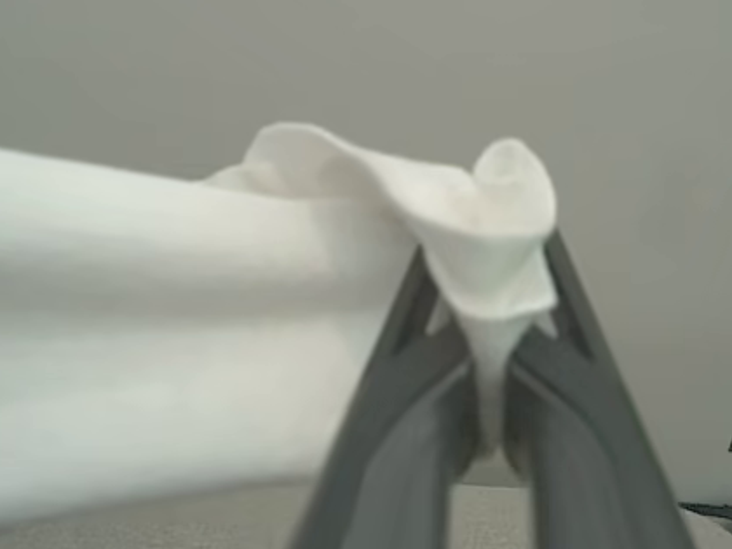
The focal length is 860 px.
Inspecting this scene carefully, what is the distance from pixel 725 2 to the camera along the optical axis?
510 millimetres

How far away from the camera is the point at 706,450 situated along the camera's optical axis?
2.470ft

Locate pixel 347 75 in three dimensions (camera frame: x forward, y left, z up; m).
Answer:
(0.586, 0.013, 0.138)

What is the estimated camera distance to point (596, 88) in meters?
0.56

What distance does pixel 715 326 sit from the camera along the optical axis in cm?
66.8

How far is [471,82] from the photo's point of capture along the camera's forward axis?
0.57m

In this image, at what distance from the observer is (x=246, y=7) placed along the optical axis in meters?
0.57

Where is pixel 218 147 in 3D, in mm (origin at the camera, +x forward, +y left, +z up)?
(639, 108, 95)

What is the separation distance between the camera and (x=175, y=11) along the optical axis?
22.79 inches

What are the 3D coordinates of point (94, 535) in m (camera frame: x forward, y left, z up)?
(0.531, 0.152, -0.146)

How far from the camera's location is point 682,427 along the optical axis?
0.74m

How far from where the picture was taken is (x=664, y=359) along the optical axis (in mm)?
696
